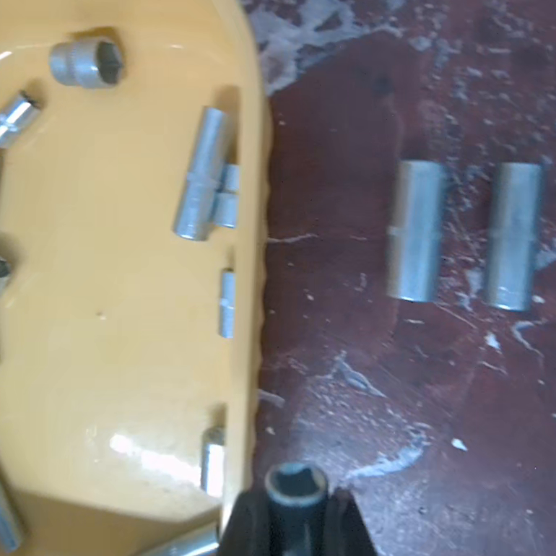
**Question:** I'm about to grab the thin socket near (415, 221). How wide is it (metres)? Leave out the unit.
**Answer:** 0.018

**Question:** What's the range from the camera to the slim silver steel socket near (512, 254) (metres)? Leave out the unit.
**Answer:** 0.170

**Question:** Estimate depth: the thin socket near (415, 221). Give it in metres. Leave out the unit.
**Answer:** 0.172

